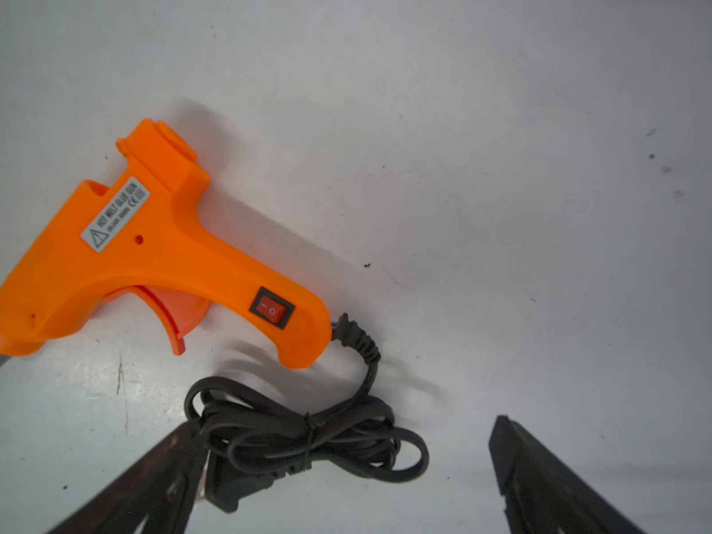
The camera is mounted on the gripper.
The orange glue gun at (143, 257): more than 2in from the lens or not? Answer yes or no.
yes

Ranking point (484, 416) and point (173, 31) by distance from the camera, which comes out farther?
point (484, 416)

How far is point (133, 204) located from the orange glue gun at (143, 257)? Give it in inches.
0.7in

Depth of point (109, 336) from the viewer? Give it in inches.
5.2in

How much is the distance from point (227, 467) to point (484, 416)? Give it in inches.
4.7in

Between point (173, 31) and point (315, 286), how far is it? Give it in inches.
4.5in

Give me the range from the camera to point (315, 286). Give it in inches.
5.3in

